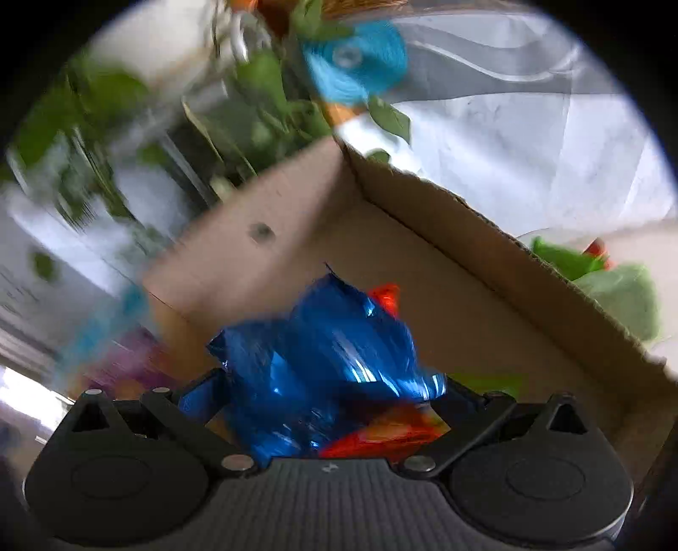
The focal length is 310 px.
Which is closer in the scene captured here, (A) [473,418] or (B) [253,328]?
(A) [473,418]

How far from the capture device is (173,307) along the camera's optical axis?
0.743 feet

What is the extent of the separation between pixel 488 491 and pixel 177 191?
63.8cm

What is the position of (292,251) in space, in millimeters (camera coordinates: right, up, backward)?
(-31, 33, -265)

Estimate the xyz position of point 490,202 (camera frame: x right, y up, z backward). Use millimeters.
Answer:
(236, 128, -407)

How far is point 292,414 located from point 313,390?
0.037 feet

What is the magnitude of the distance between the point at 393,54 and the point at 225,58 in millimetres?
161

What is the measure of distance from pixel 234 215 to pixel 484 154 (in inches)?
12.39

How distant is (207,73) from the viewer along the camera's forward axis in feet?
0.749

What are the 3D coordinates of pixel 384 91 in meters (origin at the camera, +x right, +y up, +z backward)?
(0.058, 0.208, -0.281)

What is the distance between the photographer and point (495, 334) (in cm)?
17.7

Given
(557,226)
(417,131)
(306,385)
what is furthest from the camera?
(557,226)

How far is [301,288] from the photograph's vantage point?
0.808ft

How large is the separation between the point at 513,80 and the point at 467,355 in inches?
11.91

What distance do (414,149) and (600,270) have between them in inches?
11.50

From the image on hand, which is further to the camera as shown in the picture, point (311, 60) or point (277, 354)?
point (311, 60)

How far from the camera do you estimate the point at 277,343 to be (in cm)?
11.2

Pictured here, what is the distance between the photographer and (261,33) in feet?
0.767

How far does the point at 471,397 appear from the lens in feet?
0.293

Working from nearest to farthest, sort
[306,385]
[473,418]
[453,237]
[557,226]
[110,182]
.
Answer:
[473,418]
[306,385]
[453,237]
[110,182]
[557,226]

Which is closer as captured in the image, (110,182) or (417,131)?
(110,182)

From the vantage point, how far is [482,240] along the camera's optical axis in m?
0.170

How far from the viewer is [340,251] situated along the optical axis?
0.253 m
